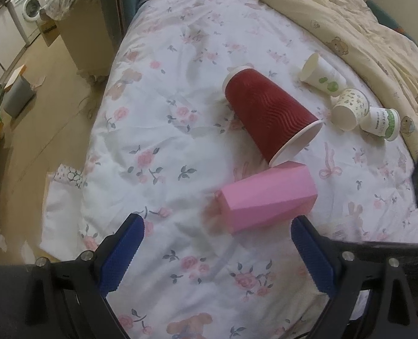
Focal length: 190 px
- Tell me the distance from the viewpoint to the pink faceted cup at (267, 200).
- 16.9 cm
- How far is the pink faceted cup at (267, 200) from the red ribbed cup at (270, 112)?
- 9.5 cm
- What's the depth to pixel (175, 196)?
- 20.8 cm
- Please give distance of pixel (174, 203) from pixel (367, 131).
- 38.1 cm
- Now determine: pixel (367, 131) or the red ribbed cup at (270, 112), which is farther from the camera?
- pixel (367, 131)
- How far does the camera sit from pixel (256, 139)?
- 21.6 cm
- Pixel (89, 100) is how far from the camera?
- 78.4 cm
